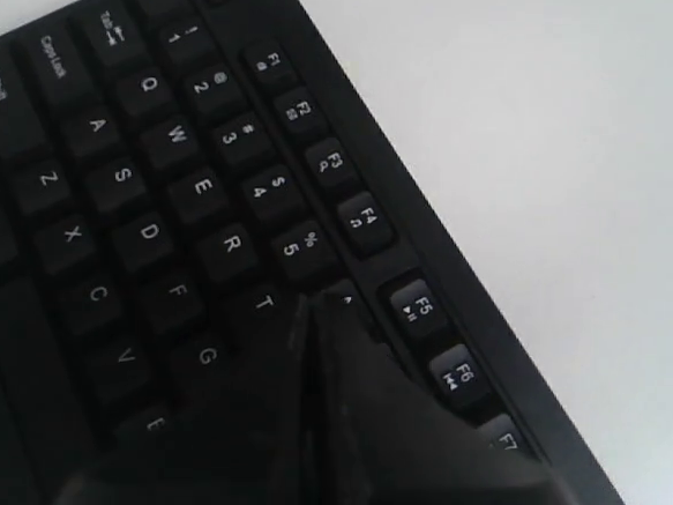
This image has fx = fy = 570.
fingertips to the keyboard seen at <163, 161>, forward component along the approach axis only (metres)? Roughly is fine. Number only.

0.06

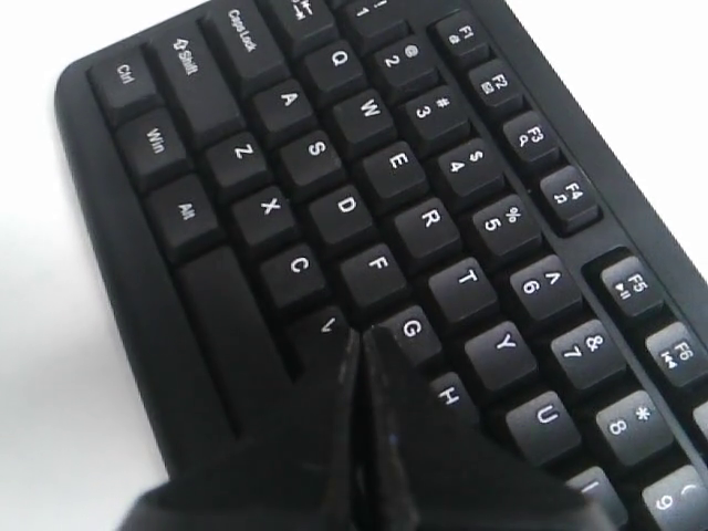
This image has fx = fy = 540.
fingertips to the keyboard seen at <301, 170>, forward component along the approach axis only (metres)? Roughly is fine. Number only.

0.05

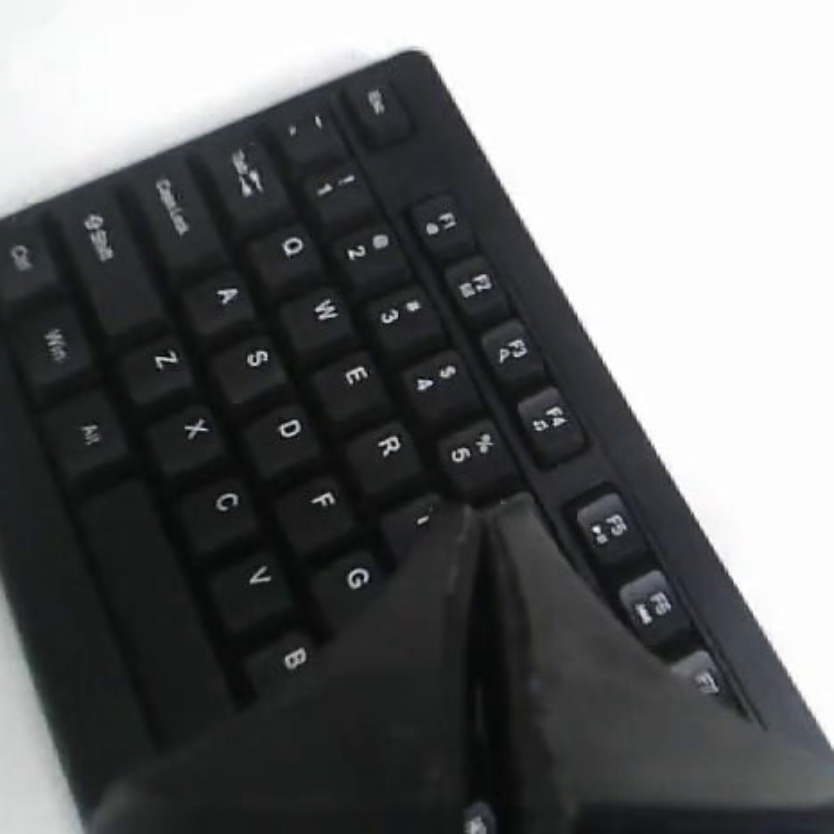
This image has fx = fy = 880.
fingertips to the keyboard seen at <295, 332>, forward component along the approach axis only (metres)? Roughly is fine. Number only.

0.10

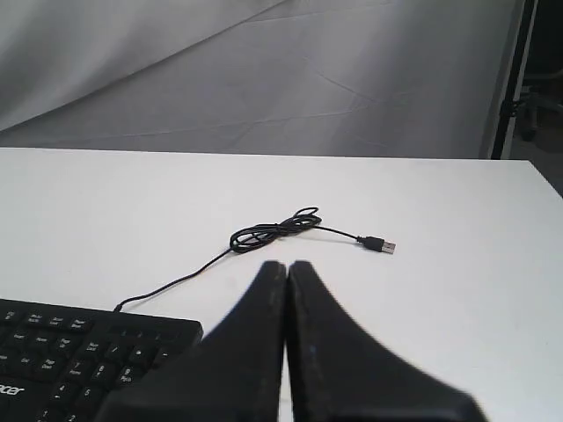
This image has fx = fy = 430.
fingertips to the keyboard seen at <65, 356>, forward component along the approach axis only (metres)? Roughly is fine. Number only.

0.17

